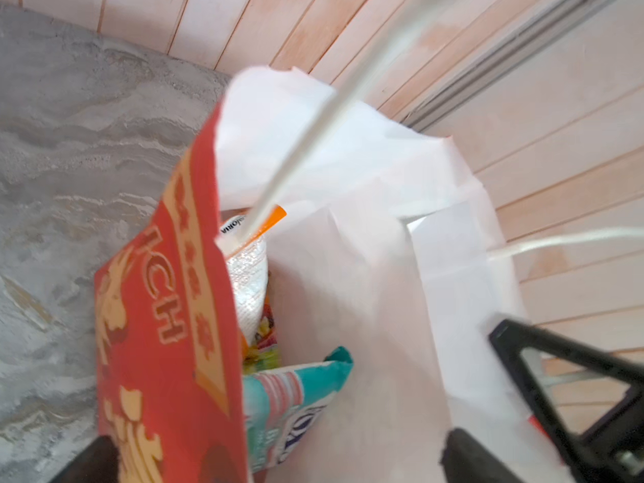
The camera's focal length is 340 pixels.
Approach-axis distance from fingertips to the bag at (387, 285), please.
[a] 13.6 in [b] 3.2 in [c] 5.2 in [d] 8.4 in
c
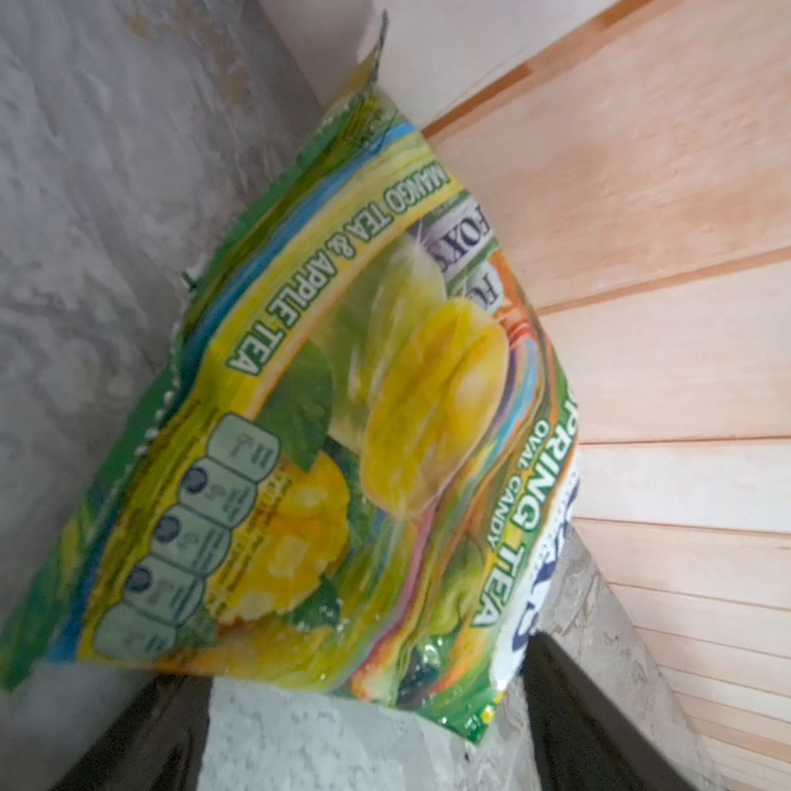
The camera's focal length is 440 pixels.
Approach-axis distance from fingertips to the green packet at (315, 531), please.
0.2 in
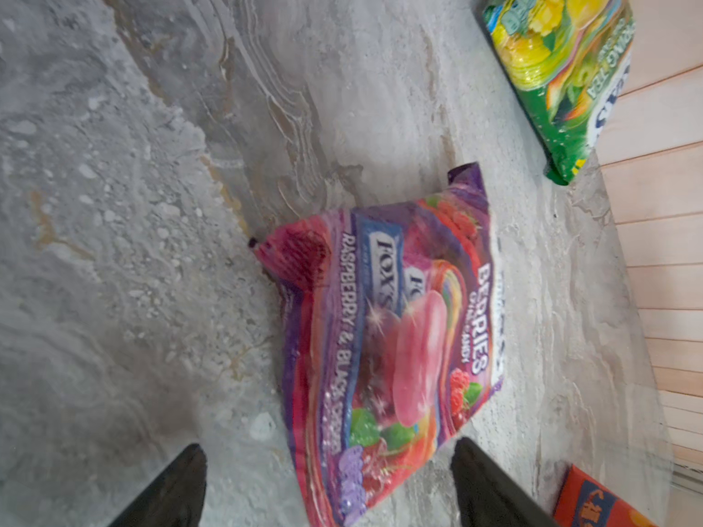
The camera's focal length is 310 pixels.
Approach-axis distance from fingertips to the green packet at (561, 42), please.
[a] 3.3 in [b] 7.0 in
b
